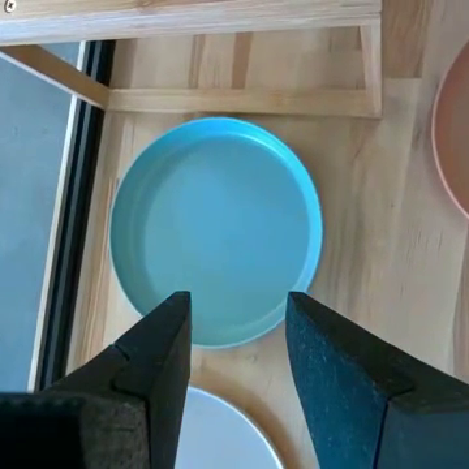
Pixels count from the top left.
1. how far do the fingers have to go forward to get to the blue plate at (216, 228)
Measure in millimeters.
244
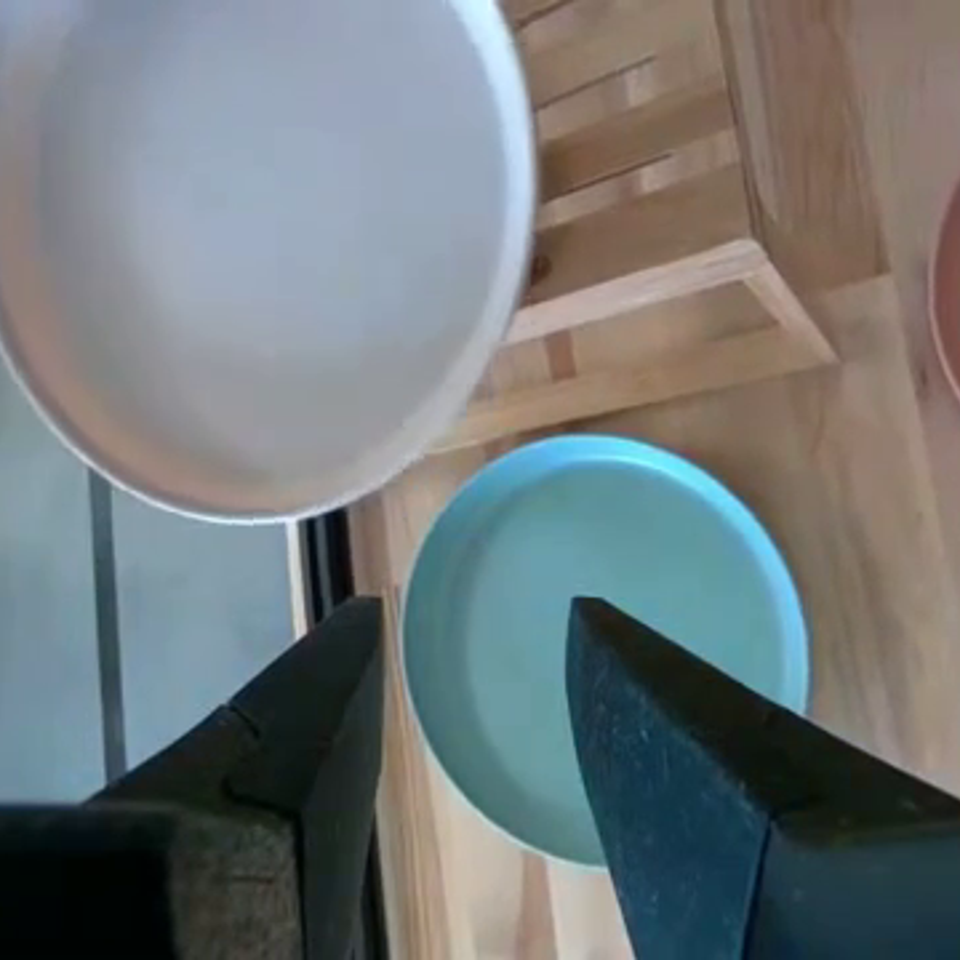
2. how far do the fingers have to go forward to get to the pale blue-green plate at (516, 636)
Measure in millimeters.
270
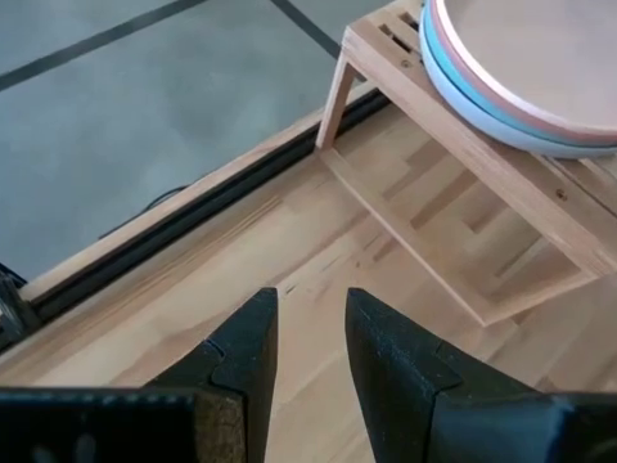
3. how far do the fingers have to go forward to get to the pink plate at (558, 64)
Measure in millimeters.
215
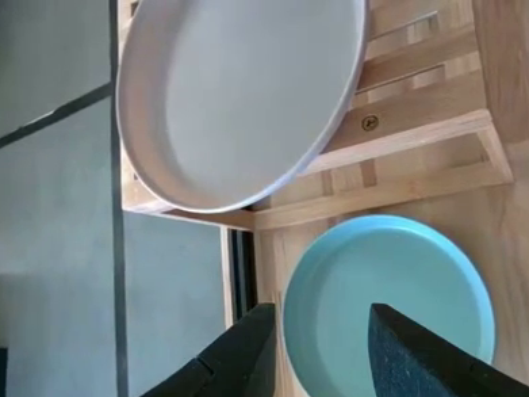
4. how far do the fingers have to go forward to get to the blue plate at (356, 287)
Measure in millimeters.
271
